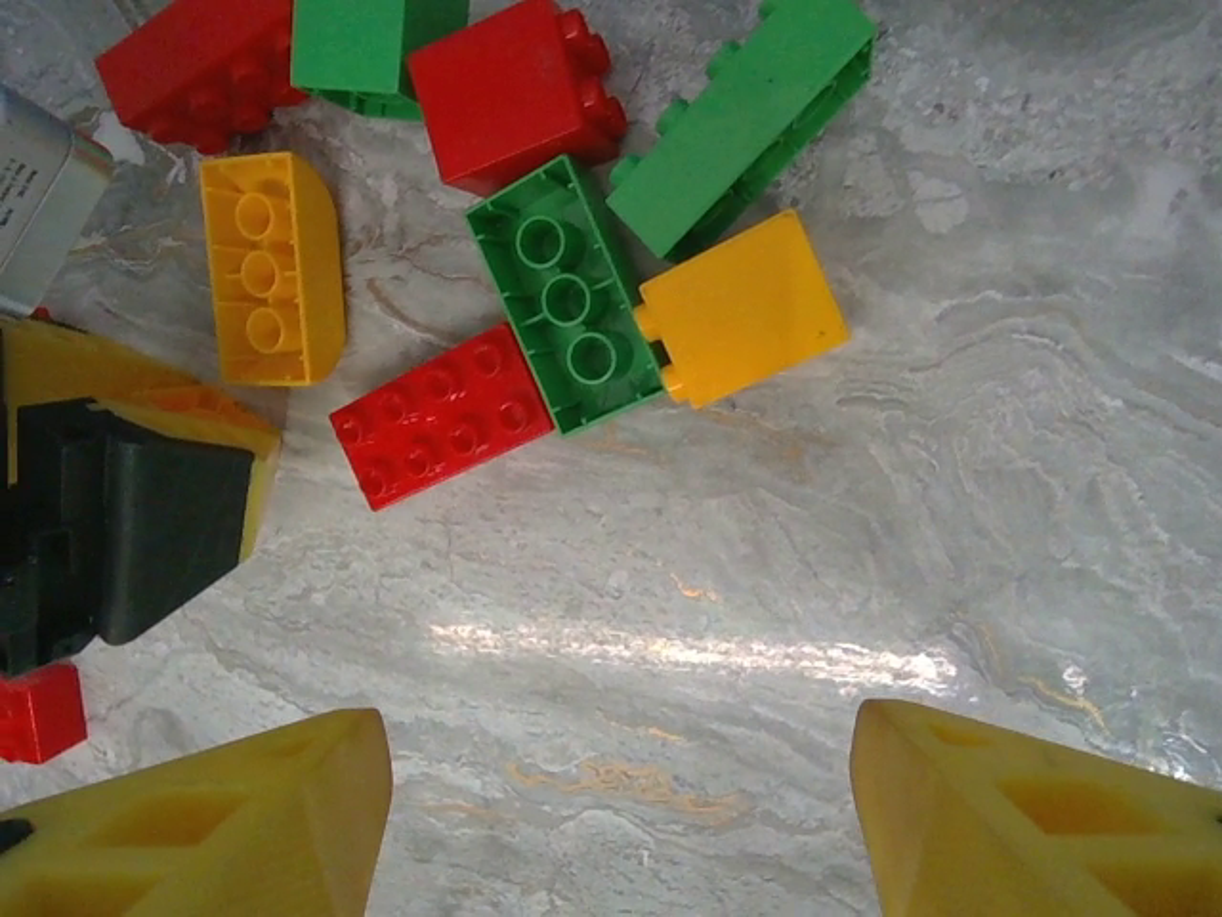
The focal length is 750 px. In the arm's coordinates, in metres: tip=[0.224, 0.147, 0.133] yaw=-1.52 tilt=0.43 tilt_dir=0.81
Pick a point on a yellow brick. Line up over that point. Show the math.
Yellow brick: pixel (747, 306)
Spot straight below the gripper: (749, 529)
Error right in the picture: about 0.004 m
Error up in the picture: about 0.058 m
Picture right, in the arm's axes = (cos(yaw), sin(yaw)) = (cos(-1.52), sin(-1.52)) = (0.051, -0.999)
Picture up, in the arm's axes = (-sin(yaw), cos(yaw)) = (0.999, 0.051)
Move = error right * picture right + error up * picture up = 0.004 * (0.051, -0.999) + 0.058 * (0.999, 0.051) = (0.058, -0.001) m
New position = tip + move = (0.224, 0.147) + (0.058, -0.001) = (0.282, 0.146) m
Length of the move = sqrt(0.058^2 + (-0.001)^2) = 0.058 m
Lined up before moving (within 0.02 m)? 0.058 >= 0.02, so no
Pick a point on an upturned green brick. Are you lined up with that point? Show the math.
Upturned green brick: pixel (564, 316)
Spot straight below the gripper: (749, 529)
Error right in the picture: about -0.045 m
Error up in the picture: about 0.058 m
Picture right, in the arm's axes = (cos(yaw), sin(yaw)) = (cos(-1.52), sin(-1.52)) = (0.051, -0.999)
Picture up, in the arm's axes = (-sin(yaw), cos(yaw)) = (0.999, 0.051)
Move = error right * picture right + error up * picture up = -0.045 * (0.051, -0.999) + 0.058 * (0.999, 0.051) = (0.056, 0.048) m
New position = tip + move = (0.224, 0.147) + (0.056, 0.048) = (0.280, 0.195) m
Length of the move = sqrt(0.056^2 + 0.048^2) = 0.074 m
Lined up (within 0.02 m)? 0.074 >= 0.02, so no
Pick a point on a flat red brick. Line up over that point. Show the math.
Flat red brick: pixel (442, 417)
Spot straight below the gripper: (749, 529)
Error right in the picture: about -0.081 m
Error up in the picture: about 0.032 m
Picture right, in the arm's axes = (cos(yaw), sin(yaw)) = (cos(-1.52), sin(-1.52)) = (0.051, -0.999)
Picture up, in the arm's axes = (-sin(yaw), cos(yaw)) = (0.999, 0.051)
Move = error right * picture right + error up * picture up = -0.081 * (0.051, -0.999) + 0.032 * (0.999, 0.051) = (0.028, 0.083) m
New position = tip + move = (0.224, 0.147) + (0.028, 0.083) = (0.252, 0.230) m
Length of the move = sqrt(0.028^2 + 0.083^2) = 0.088 m
Lined up before moving (within 0.02 m)? 0.088 >= 0.02, so no
